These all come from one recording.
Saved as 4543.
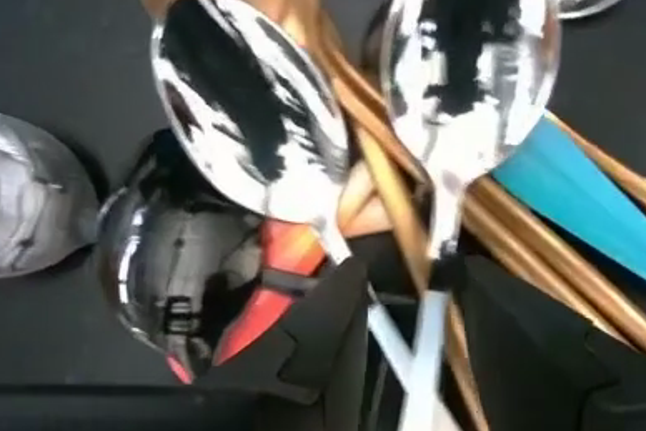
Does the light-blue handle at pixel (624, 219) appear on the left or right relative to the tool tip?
right

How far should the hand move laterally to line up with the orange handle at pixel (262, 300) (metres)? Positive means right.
-0.03

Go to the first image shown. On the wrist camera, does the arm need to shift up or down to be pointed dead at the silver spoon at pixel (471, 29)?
up

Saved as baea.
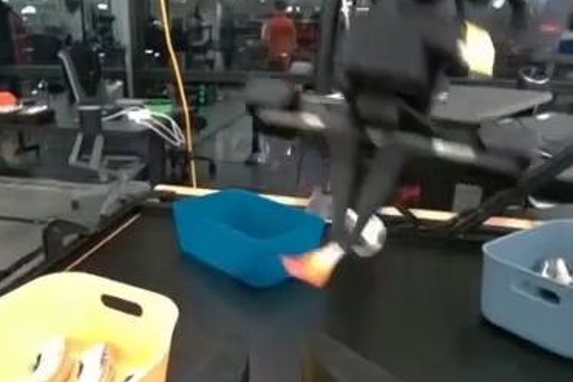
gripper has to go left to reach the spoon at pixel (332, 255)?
no

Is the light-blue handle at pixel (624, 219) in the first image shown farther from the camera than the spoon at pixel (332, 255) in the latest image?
no

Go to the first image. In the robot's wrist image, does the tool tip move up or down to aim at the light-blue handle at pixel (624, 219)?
up

